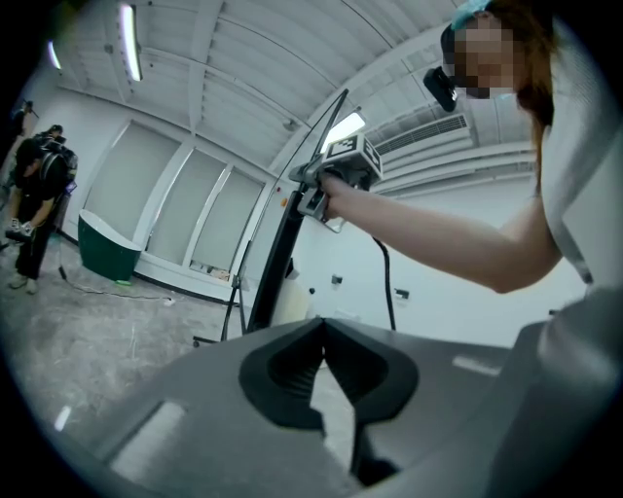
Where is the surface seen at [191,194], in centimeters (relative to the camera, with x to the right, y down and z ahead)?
(-203.3, -88.8, 193.4)

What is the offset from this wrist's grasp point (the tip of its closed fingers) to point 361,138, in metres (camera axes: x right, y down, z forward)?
(0.061, -0.213, 0.071)

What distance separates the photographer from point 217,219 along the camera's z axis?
2.20m

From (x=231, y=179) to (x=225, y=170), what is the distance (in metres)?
0.20

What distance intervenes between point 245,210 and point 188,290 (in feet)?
5.43

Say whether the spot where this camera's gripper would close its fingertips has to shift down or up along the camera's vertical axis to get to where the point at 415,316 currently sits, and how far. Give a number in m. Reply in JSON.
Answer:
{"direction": "down", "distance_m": 0.658}

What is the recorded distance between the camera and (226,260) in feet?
7.48

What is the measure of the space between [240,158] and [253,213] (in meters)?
1.10

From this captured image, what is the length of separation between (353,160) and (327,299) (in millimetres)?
2275

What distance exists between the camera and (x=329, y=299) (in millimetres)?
2225

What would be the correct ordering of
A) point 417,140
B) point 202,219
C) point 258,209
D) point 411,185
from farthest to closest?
point 258,209 > point 202,219 > point 411,185 > point 417,140

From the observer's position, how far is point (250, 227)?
2.48m

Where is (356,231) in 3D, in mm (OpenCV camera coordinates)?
(689, -253, 2321)

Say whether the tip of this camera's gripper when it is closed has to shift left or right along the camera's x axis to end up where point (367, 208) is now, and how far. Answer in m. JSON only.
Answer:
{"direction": "right", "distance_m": 0.062}

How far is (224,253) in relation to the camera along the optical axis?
2263 mm

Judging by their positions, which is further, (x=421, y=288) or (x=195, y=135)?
(x=195, y=135)

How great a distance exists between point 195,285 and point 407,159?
342.4 centimetres

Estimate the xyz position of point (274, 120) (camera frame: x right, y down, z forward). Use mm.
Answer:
(-518, -1687, 1545)

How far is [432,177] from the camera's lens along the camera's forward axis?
4.548 feet

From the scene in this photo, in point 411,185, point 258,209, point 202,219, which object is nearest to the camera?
point 411,185

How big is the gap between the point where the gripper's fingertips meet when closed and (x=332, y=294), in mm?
2229

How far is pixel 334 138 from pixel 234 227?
81.62 inches

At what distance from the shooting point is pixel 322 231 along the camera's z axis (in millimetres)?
3039

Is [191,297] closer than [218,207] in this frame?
Yes

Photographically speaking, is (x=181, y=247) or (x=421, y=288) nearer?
(x=421, y=288)

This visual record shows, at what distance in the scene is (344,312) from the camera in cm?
151.4

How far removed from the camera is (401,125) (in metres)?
1.17
